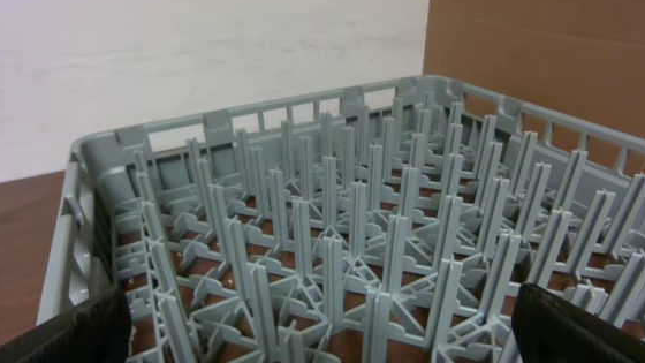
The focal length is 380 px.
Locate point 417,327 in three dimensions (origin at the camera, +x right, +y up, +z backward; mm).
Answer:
(69, -106, -269)

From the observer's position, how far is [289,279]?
1.034 feet

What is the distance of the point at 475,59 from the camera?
588 mm

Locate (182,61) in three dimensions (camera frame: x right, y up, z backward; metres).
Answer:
(-0.201, 0.172, -0.536)

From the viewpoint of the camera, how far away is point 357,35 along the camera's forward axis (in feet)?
2.084

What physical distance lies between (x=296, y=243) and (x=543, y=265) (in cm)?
20.3

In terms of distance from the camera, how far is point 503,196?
0.318 m

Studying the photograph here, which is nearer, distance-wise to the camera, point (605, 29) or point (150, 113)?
point (605, 29)

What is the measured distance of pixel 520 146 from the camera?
445mm

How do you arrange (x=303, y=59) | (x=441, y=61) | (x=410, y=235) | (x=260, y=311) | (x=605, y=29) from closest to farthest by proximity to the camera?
(x=260, y=311) → (x=410, y=235) → (x=605, y=29) → (x=303, y=59) → (x=441, y=61)

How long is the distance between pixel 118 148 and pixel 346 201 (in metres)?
0.252

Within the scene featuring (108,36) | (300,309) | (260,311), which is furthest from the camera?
(108,36)

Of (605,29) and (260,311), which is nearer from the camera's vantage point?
(260,311)

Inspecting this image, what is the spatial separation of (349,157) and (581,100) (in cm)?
28.3

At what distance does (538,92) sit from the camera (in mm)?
491

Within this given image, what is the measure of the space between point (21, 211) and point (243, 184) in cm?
26.9

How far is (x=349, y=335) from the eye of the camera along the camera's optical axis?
10.92 inches

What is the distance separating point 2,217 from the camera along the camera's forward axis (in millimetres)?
437

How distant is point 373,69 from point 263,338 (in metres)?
0.541

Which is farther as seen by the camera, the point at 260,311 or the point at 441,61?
the point at 441,61

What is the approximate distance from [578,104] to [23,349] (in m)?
0.534

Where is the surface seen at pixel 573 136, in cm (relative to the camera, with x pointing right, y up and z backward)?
(28.4, 5.1, -42.0)

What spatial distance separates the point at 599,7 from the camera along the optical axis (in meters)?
0.404
